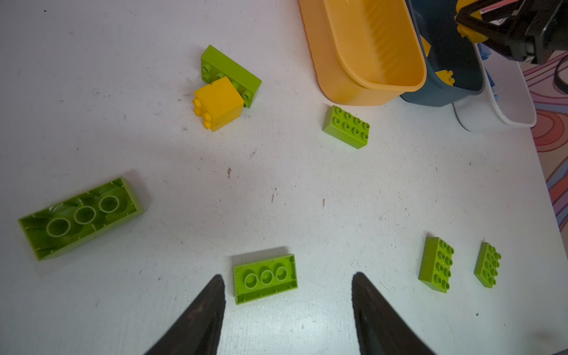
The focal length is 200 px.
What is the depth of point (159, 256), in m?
0.182
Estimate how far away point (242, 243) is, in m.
0.210
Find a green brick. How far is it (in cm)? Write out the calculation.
Position in the image: (267, 277)
Edges: (235, 285), (296, 272)
Span in pixels = sqrt((296 - 235)^2 + (285 - 272)^2) = 62 px
Actual span ≈ 6.4 cm
Distance = focal length * actual span / span in pixels = 200 * 6.4 / 62 = 20.6 cm
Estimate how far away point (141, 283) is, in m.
0.173
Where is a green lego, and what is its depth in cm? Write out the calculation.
Position in the image: (66, 224)
Edges: (73, 197), (90, 239)
Span in pixels = sqrt((90 - 73)^2 + (239 - 197)^2) = 45 px
Actual span ≈ 3.3 cm
Distance = focal length * actual span / span in pixels = 200 * 3.3 / 45 = 14.7 cm
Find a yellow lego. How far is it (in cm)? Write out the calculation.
Position in the image: (217, 102)
Edges: (197, 116), (237, 92)
Span in pixels = sqrt((237 - 197)^2 + (116 - 92)^2) = 47 px
Actual span ≈ 5.0 cm
Distance = focal length * actual span / span in pixels = 200 * 5.0 / 47 = 21.3 cm
